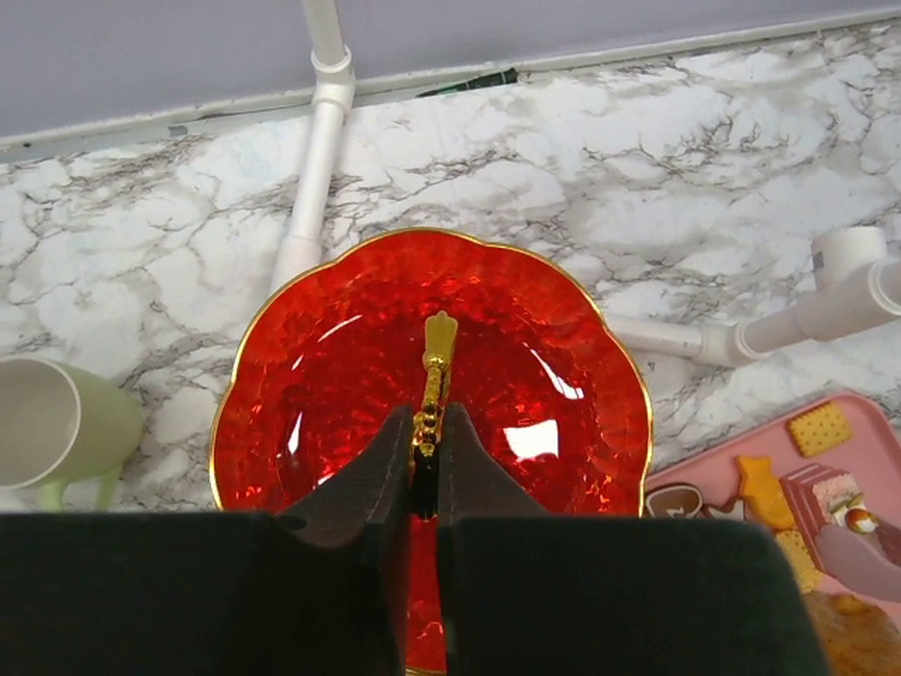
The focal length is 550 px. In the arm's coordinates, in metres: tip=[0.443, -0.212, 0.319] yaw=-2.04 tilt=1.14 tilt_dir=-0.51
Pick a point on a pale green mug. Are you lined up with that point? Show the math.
Pale green mug: at (54, 400)
Where the gripper would land if lowered vertically: (420, 468)
Gap right in the image ~ -0.257 m
Gap up in the image ~ 0.043 m
Image right, in the arm's axes = (cos(yaw), sin(yaw)) = (cos(-2.04), sin(-2.04)) = (-0.452, -0.892)
Image up, in the arm's axes = (-sin(yaw), cos(yaw)) = (0.892, -0.452)
Move = gap right * image right + gap up * image up = -0.257 * (-0.452, -0.892) + 0.043 * (0.892, -0.452) = (0.155, 0.210) m
Target = tip + move = (0.443, -0.212) + (0.155, 0.210) = (0.598, -0.002) m
Distance to move = sqrt(0.155**2 + 0.210**2) = 0.261 m
Lined up (within 0.02 m)? 0.261 >= 0.02, so no
